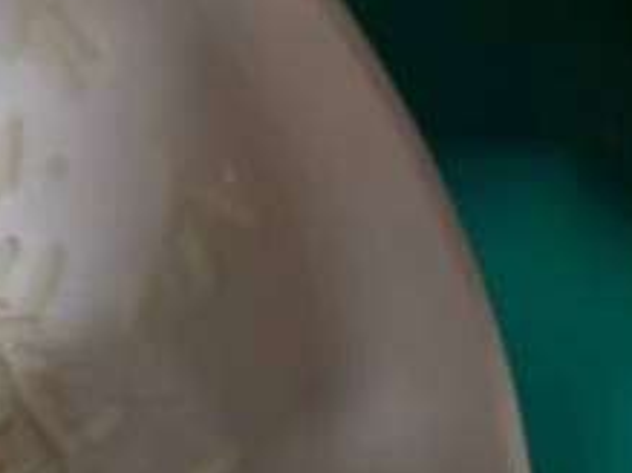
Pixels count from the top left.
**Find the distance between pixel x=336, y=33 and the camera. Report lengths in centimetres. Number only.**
8.8

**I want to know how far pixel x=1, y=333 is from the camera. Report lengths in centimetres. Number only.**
9.1

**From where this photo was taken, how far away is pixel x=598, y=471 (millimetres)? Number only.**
96

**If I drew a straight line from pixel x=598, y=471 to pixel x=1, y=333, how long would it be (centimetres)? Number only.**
6.1

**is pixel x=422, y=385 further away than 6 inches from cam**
No

